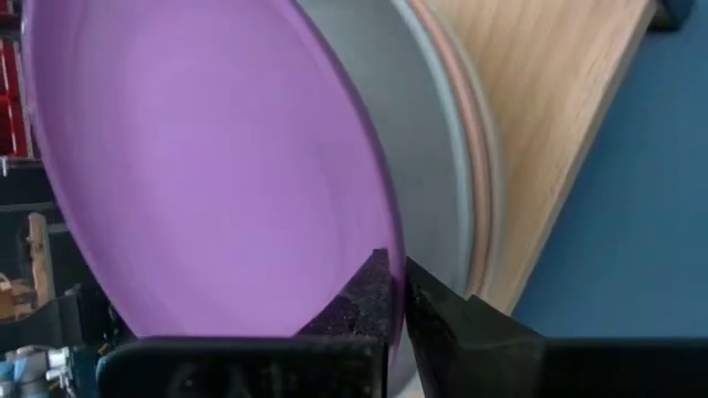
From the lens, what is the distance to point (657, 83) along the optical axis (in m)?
0.130

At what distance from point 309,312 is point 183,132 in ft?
0.313

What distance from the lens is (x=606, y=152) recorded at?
0.143m

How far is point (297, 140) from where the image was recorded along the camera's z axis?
0.411 ft

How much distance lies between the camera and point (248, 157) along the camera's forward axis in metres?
0.143

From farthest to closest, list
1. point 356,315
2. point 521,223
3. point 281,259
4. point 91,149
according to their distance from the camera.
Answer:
point 91,149, point 281,259, point 521,223, point 356,315

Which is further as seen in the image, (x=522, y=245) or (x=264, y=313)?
(x=264, y=313)

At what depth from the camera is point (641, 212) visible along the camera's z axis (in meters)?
0.137

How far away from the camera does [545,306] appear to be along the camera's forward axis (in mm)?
166

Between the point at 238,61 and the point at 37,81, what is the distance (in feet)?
0.356

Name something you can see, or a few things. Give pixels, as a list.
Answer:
- pale plate [431,133]

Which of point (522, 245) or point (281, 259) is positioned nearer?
point (522, 245)

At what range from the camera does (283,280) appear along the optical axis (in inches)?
5.98

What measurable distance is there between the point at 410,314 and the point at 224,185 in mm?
104

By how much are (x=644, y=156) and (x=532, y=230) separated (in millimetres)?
55

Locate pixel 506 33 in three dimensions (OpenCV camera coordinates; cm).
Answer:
(5.3, -5.9, 12.5)

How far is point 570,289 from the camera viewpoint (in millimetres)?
158

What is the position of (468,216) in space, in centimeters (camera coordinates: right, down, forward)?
(3.5, 0.5, 11.2)
